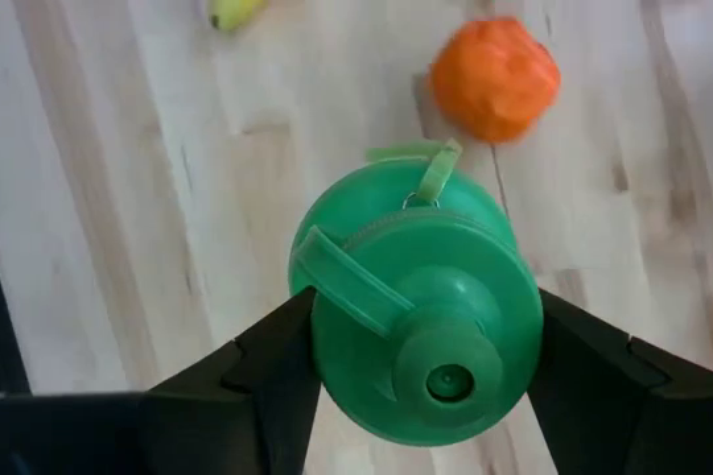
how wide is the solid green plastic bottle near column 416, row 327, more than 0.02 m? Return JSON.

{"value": true}

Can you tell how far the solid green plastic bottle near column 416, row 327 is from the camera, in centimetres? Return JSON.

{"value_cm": 6.9}

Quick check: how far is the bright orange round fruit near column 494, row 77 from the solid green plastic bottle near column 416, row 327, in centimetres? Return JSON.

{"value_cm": 19.9}

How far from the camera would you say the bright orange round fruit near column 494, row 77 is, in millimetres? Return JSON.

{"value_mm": 232}

